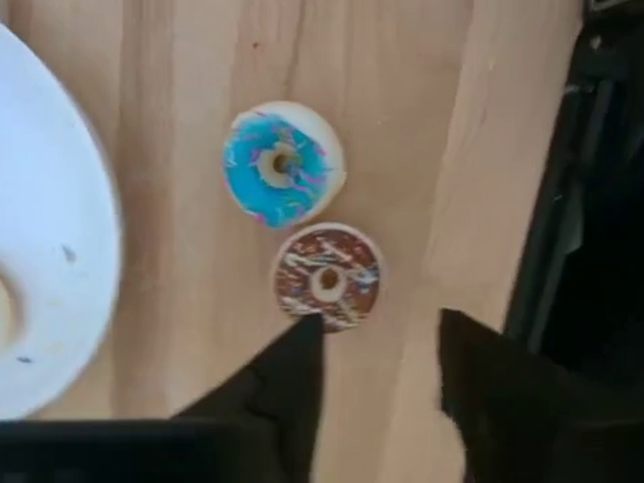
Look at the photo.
[request] How far left/right, up/down and in/out from the fingertips is the tiny blue donut at [283, 163]? In cm, please. Reply in plain English.
[reply] I can touch the tiny blue donut at [283, 163] with my fingertips by moving 3.2 cm left, 2.7 cm up and 7.6 cm forward.
[request] what move, relative to the hand itself, reaches the white plate at [26, 160]
In cm, please. Reply in plain English.
[reply] To land the fingertips on the white plate at [26, 160], translate the gripper 14.3 cm left, 2.7 cm up and 8.8 cm forward.
[request] Side of the tiny brown donut at [328, 277] with respect to the end effector: left or right? Reply in plain English.
[reply] For alignment with the tiny brown donut at [328, 277], the direction of travel is left.
[request] gripper pushed 5 cm where it points... still short of the tiny brown donut at [328, 277]?
[reply] yes
